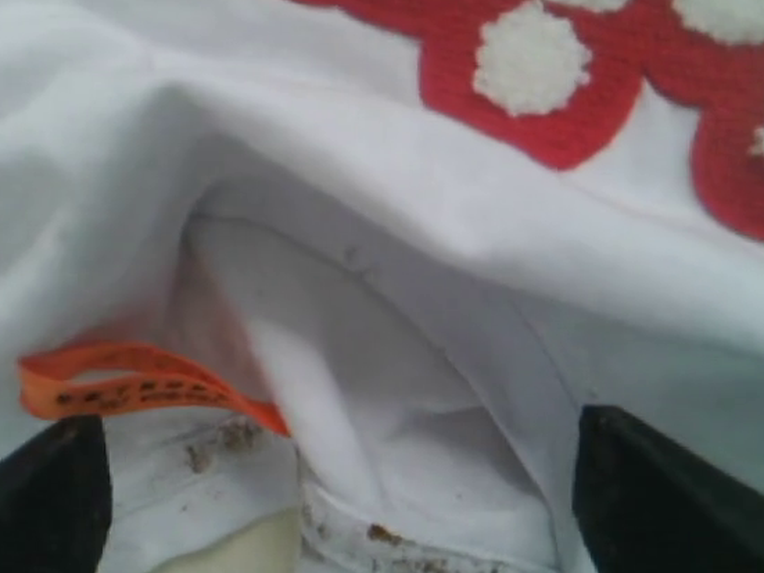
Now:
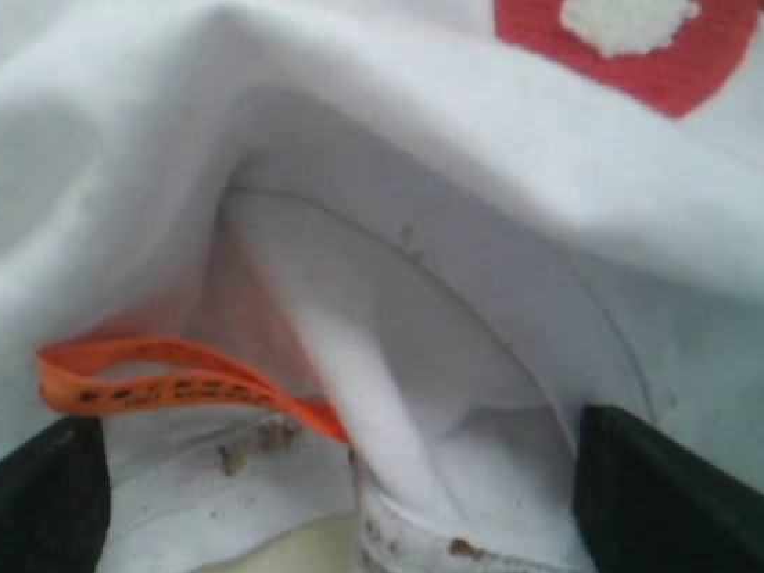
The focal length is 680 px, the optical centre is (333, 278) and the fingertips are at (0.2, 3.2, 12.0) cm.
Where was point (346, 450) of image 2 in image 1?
[293, 446]
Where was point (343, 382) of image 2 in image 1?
[286, 385]
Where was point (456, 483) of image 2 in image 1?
[389, 477]
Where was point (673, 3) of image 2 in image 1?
[568, 72]
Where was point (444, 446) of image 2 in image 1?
[387, 445]
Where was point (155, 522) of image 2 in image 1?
[131, 517]
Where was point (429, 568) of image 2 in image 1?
[350, 550]
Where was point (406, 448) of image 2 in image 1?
[341, 444]
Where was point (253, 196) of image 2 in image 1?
[213, 222]
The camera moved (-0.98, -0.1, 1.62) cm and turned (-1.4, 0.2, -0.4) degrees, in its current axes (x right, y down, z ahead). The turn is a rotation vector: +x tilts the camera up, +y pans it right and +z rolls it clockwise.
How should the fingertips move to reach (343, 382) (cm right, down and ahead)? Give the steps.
Match in image 1: (286, 385)
Lens distortion: small
Without the rotation = (286, 385) rotated by (1.4, -0.2, 0.4) degrees = (283, 368)
Disparity in x = 283 - 343 = -60 px
Pixels from centre = 283 - 333 = -50 px
Depth = (focal length * move right - pixels from centre * move ahead) / disparity = (680 * (-0.98) - (-50) * 1.62) / (-60) = (-666.4 - (-81)) / (-60) = -585.4 / (-60) = 9.8 cm
Right of the camera = (x - centre x) * depth / focal length = (343 - 333) * 9.8 / 680 = 0.1 cm
Down from the camera = (y - centre y) * depth / focal length = (382 - 278) * 9.8 / 680 = 1.5 cm
From the fingertips = (right, down, depth) - fingertips = (0.1, 1.5, 9.8) - (0.2, 3.2, 12.0) = (-0.1, -1.7, -2.2) cm
Between the fingers? no
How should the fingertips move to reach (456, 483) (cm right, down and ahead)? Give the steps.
Match in image 1: (389, 477)
Lens distortion: small
Without the rotation = (389, 477) rotated by (1.4, -0.2, 0.4) degrees = (385, 459)
Disparity in x = 385 - 456 = -71 px
Pixels from centre = 385 - 333 = 52 px
Depth = (focal length * move right - pixels from centre * move ahead) / disparity = (680 * (-0.98) - 52 * 1.62) / (-71) = (-666.4 - 84.24) / (-71) = -750.64 / (-71) = 10.6 cm
Right of the camera = (x - centre x) * depth / focal length = (456 - 333) * 10.6 / 680 = 1.9 cm
Down from the camera = (y - centre y) * depth / focal length = (483 - 278) * 10.6 / 680 = 3.2 cm
From the fingertips = (right, down, depth) - fingertips = (1.9, 3.2, 10.6) - (0.2, 3.2, 12.0) = (1.7, 0.0, -1.4) cm
Between the fingers? yes
